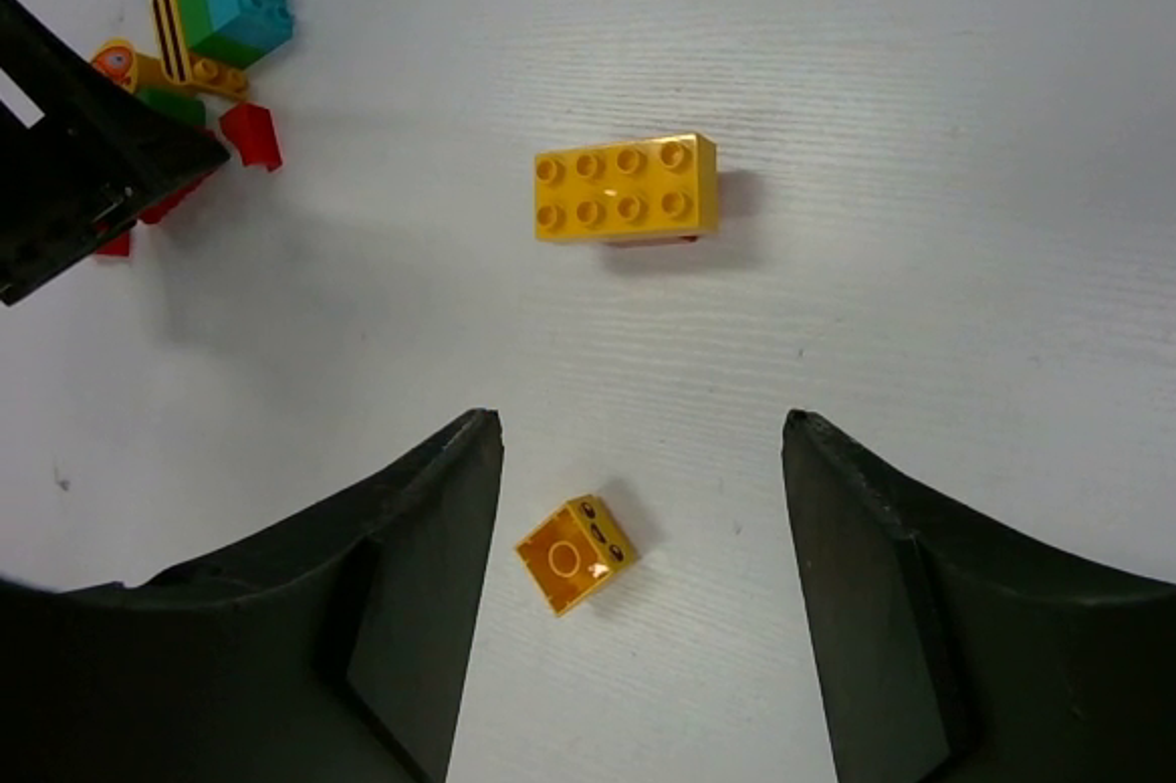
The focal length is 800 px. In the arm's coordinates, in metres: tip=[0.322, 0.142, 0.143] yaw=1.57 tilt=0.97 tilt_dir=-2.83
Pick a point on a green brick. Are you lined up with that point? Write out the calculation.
Green brick: at (182, 107)
Where the gripper would land, going straight down: (814, 392)
Gap right in the image ≈ -0.313 m
Gap up in the image ≈ 0.140 m
Image right, in the arm's axes = (cos(yaw), sin(yaw)) = (cos(1.57), sin(1.57)) = (0.001, 1.000)
Image up, in the arm's axes = (-sin(yaw), cos(yaw)) = (-1.000, 0.001)
Move = gap right × image right + gap up × image up = -0.313 × (0.001, 1.000) + 0.140 × (-1.000, 0.001) = (-0.140, -0.313) m
Goal = tip + move = (0.322, 0.142) + (-0.140, -0.313) = (0.182, -0.171) m
Distance to move = √((-0.140)² + (-0.313)²) = 0.343 m
Lined up (within 0.02 m)? 0.343 ≥ 0.02, so no
